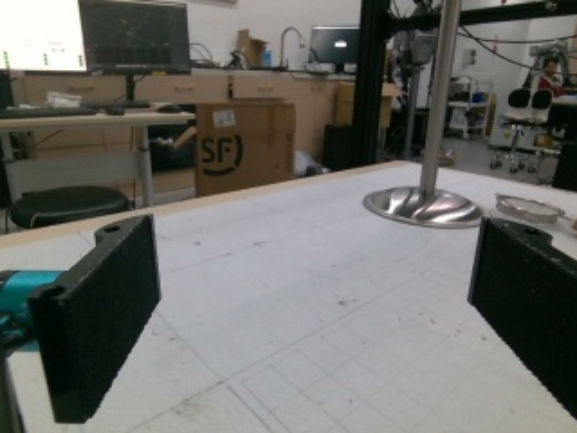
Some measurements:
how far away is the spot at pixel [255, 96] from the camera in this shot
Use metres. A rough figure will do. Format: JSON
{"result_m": 2.88}
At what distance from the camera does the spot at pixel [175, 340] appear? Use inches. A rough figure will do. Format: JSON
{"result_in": 9}
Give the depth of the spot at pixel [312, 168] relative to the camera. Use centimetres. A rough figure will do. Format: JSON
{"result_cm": 264}
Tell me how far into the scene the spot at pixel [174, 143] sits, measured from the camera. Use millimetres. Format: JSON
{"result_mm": 1935}
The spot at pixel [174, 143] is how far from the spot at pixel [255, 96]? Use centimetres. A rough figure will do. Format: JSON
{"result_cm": 113}
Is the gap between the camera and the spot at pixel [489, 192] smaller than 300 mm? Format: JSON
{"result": false}
